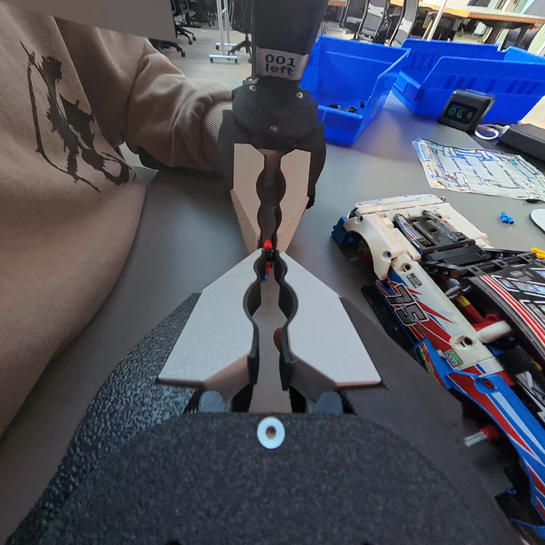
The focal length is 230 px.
Prompt: What's the distance from my viewpoint to the car at [442, 295] in centimeters? Roughly is fine.
Response: 17 centimetres

Prompt: What's the distance from my viewpoint to the instruction sheet at [477, 171] in centimeters? Roughly is fine.
Response: 39 centimetres

Prompt: What's the distance from my viewpoint to the spot at [44, 306] in centimeters? Roughly is fine.
Response: 15 centimetres

Prompt: What's the distance from my viewpoint to the spot at [374, 401] in centimeters? Roughly is fine.
Response: 6 centimetres

Prompt: What's the distance from my viewpoint to the spot at [297, 421] in centimeters? Roughly is fine.
Response: 5 centimetres

Prompt: What's the distance from my viewpoint to the spot at [53, 328] in centimeters? Roughly is fine.
Response: 15 centimetres

